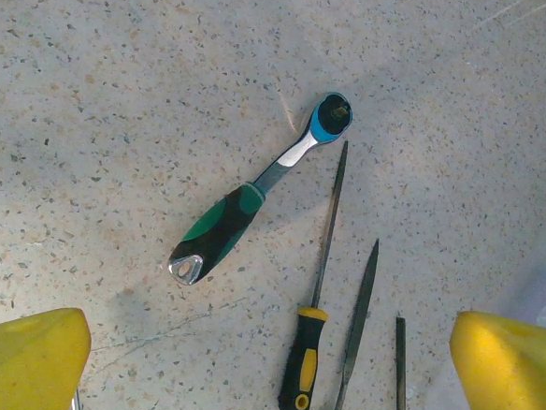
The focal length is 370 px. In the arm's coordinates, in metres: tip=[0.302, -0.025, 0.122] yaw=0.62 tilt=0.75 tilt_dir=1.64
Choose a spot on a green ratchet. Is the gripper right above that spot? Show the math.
Green ratchet: at (219, 229)
Where the gripper would land: (177, 289)
Error right in the picture ≈ 0.016 m
Error up in the picture ≈ 0.031 m
Picture right, in the arm's axes = (cos(yaw), sin(yaw)) = (cos(0.62), sin(0.62)) = (0.814, 0.581)
Picture up, in the arm's axes = (-sin(yaw), cos(yaw)) = (-0.581, 0.814)
Move = error right * picture right + error up * picture up = 0.016 * (0.814, 0.581) + 0.031 * (-0.581, 0.814) = (-0.005, 0.035) m
Target = tip + move = (0.302, -0.025) + (-0.005, 0.035) = (0.297, 0.010) m
Length of the move = sqrt((-0.005)^2 + 0.035^2) = 0.035 m
Lined up (within 0.02 m)? 0.035 >= 0.02, so no
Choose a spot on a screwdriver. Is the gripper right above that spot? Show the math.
Screwdriver: at (299, 373)
Where the gripper would land: (177, 289)
Error right in the picture ≈ 0.067 m
Error up in the picture ≈ -0.046 m
Picture right, in the arm's axes = (cos(yaw), sin(yaw)) = (cos(0.62), sin(0.62)) = (0.814, 0.581)
Picture up, in the arm's axes = (-sin(yaw), cos(yaw)) = (-0.581, 0.814)
Move = error right * picture right + error up * picture up = 0.067 * (0.814, 0.581) + (-0.046) * (-0.581, 0.814) = (0.081, 0.001) m
Target = tip + move = (0.302, -0.025) + (0.081, 0.001) = (0.383, -0.024) m
Length of the move = sqrt(0.081^2 + 0.001^2) = 0.081 m
Lined up (within 0.02 m)? 0.081 >= 0.02, so no
